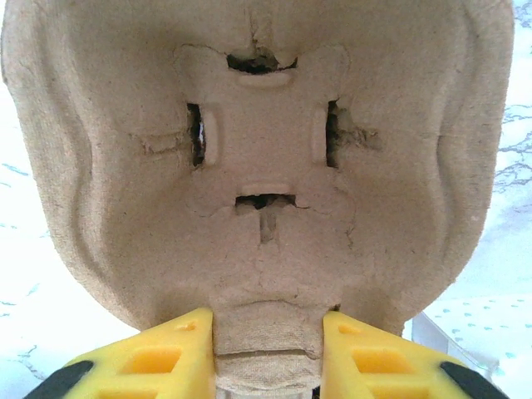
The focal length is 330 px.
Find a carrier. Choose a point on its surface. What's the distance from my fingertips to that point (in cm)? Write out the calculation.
Where the fingertips would meet: pixel (267, 328), depth ≈ 9.3 cm
Carrier: pixel (266, 166), depth ≈ 10.9 cm
Forward = object depth - fingertip depth = 10.9 - 9.3 = 1.6 cm
Right of the fingertips ≈ 0.0 cm
Down from the fingertips ≈ -4.8 cm
Straight-line distance = sqrt(forward^2 + right^2 + down^2) = sqrt(1.6^2 + 0.0^2 + (-4.8)^2) = 5.1 cm
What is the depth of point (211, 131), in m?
0.105
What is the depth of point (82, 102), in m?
0.072
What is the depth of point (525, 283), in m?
0.186
